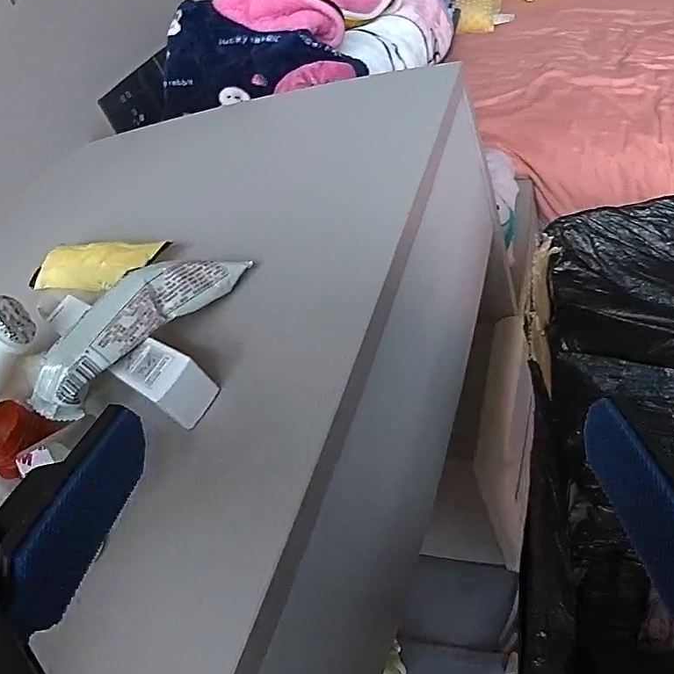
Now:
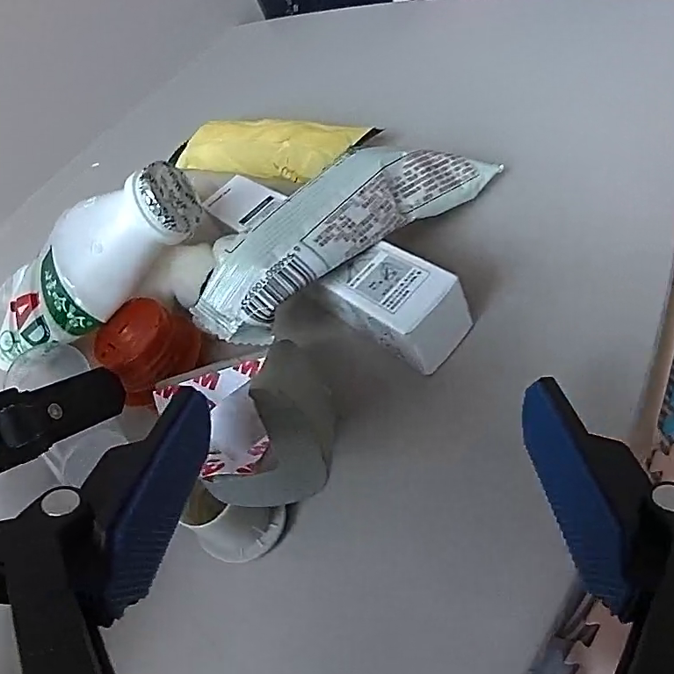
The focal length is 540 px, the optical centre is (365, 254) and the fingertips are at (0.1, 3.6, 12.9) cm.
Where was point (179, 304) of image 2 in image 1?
[26, 398]
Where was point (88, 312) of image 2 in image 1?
out of view
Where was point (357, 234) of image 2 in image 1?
[127, 335]
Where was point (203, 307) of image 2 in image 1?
[35, 398]
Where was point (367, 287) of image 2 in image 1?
[137, 372]
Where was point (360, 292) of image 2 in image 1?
[133, 376]
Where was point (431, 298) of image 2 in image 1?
[172, 377]
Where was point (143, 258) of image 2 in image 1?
[3, 367]
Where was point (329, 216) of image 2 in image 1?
[107, 325]
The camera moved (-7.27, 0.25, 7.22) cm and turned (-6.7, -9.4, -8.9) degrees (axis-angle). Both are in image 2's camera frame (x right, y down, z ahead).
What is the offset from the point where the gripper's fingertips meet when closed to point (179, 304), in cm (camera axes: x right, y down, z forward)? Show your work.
Match in image 1: (26, 398)
Lens distortion: too large to triangulate
Estimated depth ≈ 21.8 cm
Right of the camera ≈ -7.9 cm
Down from the camera ≈ 2.1 cm
From the fingertips = (right, down, depth) - fingertips = (-7.9, 2.1, 21.8) - (0.1, 3.6, 12.9) = (-8.0, -1.5, 8.9) cm
Between the fingers? no
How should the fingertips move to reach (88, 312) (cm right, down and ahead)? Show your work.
Match in image 1: out of view, so can't triangulate
Estimated depth ≈ 18.8 cm
Right of the camera ≈ -10.7 cm
Down from the camera ≈ 2.2 cm
From the fingertips = (right, down, depth) - fingertips = (-10.7, 2.2, 18.8) - (0.1, 3.6, 12.9) = (-10.8, -1.4, 5.9) cm
Between the fingers? no
